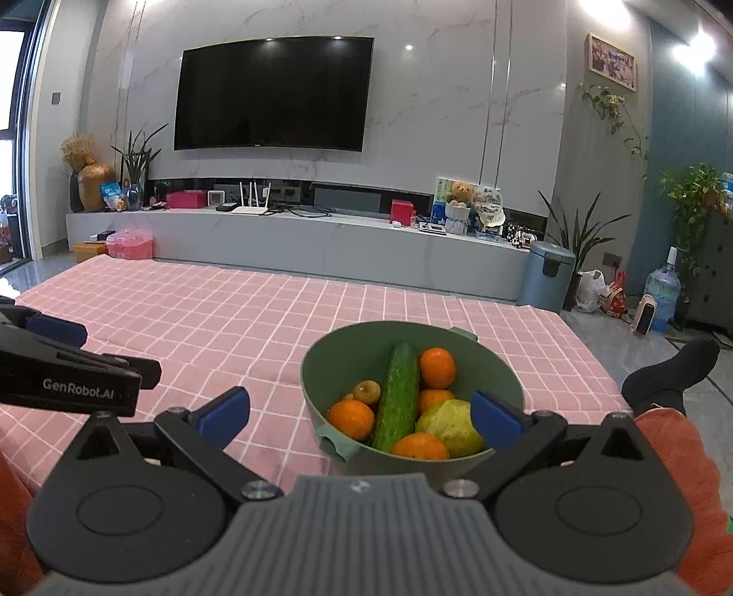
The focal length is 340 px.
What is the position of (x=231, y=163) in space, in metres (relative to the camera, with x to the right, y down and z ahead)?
(-0.796, -0.919, 1.893)

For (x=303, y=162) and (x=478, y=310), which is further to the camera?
(x=303, y=162)

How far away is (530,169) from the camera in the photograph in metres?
1.745

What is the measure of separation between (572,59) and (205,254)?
2.612 m

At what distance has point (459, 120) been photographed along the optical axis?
1680 mm

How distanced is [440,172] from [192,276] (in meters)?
1.602

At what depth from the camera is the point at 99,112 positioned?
174.1 cm

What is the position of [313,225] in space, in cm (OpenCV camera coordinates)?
(-24.3, -45.2, 175.6)

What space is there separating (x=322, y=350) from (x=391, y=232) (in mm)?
1496

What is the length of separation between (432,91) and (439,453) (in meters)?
1.967

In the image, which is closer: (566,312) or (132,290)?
(132,290)

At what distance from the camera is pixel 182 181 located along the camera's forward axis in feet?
6.474

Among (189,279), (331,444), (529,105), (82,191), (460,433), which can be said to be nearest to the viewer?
(331,444)

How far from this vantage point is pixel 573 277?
5.678 feet

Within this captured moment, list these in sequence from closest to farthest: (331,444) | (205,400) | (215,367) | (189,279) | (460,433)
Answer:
(331,444)
(460,433)
(205,400)
(215,367)
(189,279)

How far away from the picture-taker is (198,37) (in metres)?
1.521

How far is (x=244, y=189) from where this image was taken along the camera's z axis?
191.6 centimetres

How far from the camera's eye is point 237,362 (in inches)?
15.82

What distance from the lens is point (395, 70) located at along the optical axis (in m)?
1.587

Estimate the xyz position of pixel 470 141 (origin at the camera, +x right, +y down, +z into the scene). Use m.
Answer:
(0.633, -0.971, 1.725)

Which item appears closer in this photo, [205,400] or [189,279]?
[205,400]

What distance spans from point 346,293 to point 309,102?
59.77 inches

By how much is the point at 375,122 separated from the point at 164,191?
1.481m
